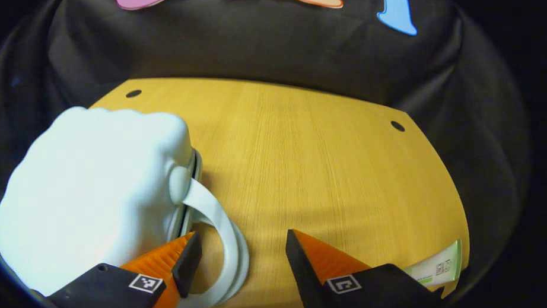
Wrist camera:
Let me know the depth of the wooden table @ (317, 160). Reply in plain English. The wooden table @ (317, 160) lies at roughly 35.6 centimetres from the camera.
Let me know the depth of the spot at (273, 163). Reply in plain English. The spot at (273, 163) lies at roughly 33.6 centimetres from the camera.
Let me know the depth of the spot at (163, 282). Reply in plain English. The spot at (163, 282) lies at roughly 6.0 centimetres from the camera.
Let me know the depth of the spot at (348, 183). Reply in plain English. The spot at (348, 183) lies at roughly 32.5 centimetres from the camera.
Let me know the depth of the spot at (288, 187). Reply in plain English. The spot at (288, 187) lies at roughly 30.1 centimetres from the camera.
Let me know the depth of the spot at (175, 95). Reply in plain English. The spot at (175, 95) lies at roughly 48.3 centimetres from the camera.
